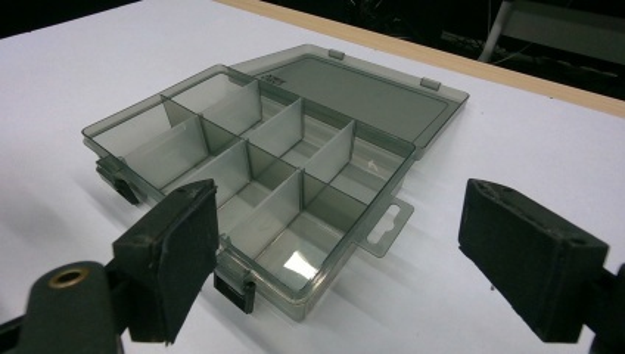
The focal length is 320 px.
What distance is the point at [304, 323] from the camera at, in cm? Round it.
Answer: 17 cm
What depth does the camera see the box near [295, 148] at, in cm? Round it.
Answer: 27 cm
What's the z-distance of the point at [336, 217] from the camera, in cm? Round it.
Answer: 20 cm
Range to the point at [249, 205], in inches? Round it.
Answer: 9 in
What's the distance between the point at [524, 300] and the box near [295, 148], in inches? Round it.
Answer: 8 in
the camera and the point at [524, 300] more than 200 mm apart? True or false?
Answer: false
